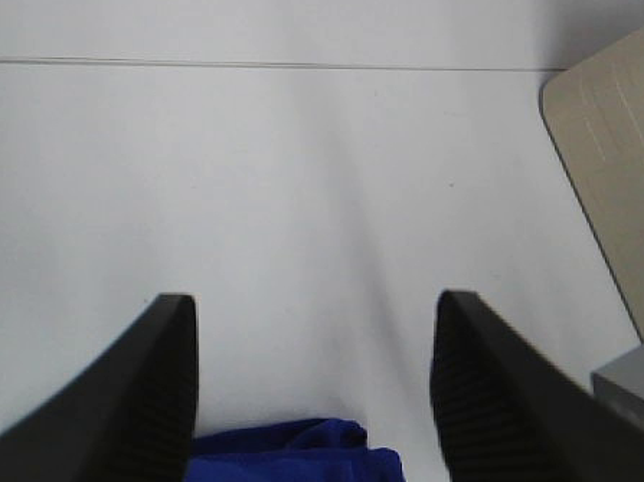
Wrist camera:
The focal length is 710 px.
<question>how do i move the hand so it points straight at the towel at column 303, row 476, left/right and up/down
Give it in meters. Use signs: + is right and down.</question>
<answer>(-0.003, 0.190)</answer>
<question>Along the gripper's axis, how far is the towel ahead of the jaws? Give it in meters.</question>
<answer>0.162</answer>
